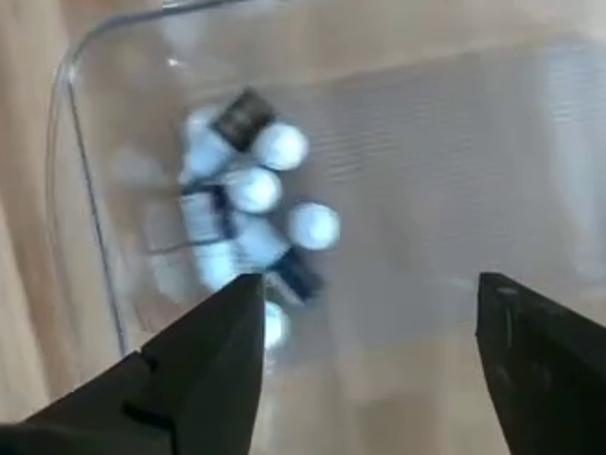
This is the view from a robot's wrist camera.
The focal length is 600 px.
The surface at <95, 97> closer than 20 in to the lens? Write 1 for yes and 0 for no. 1
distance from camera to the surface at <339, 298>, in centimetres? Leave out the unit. 27.3
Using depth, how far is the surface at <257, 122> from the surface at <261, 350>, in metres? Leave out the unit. 0.152
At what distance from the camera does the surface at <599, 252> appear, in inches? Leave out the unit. 10.8
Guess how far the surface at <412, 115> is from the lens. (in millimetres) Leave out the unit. 265
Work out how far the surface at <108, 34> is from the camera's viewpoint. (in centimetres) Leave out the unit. 25.6
